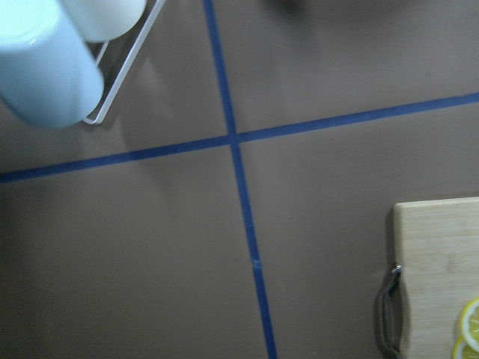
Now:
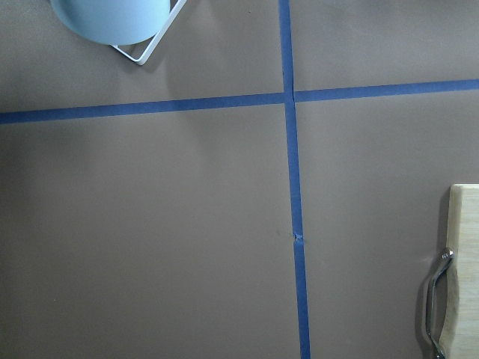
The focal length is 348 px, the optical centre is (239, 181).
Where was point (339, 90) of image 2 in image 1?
[278, 127]
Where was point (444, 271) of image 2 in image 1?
[396, 284]
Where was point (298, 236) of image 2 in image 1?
[255, 262]
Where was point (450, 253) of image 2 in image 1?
[398, 267]
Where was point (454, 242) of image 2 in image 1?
[401, 258]
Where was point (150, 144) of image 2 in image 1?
[114, 193]
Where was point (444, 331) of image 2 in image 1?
[403, 339]
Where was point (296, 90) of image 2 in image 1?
[238, 132]
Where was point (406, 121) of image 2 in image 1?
[343, 149]
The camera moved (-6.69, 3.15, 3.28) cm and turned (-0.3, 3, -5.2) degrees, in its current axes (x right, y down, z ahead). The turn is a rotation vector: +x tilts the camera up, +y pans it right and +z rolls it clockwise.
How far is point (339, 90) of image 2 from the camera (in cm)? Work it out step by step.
In image 1: (278, 127)
Lens distortion: small
Without the rotation = (278, 127) rotated by (0.3, -3, 5.2) degrees = (264, 128)
Shift in x = 264 − 339 = -75 px
Pixels from centre = 264 − 239 = 25 px
Depth = (focal length × move right − pixels from centre × move ahead) ÷ shift = (348 × (-6.69) − 25 × 3.28) ÷ (-75) = (-2328.12 − 82) ÷ (-75) = -2410.12 ÷ (-75) = 32.1 cm
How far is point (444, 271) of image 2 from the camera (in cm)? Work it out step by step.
In image 1: (396, 284)
Lens distortion: small
Without the rotation = (396, 284) rotated by (0.3, -3, 5.2) degrees = (365, 293)
Shift in x = 365 − 444 = -79 px
Pixels from centre = 365 − 239 = 126 px
Depth = (focal length × move right − pixels from centre × move ahead) ÷ shift = (348 × (-6.69) − 126 × 3.28) ÷ (-79) = (-2328.12 − 413.28) ÷ (-79) = -2741.4 ÷ (-79) = 34.7 cm
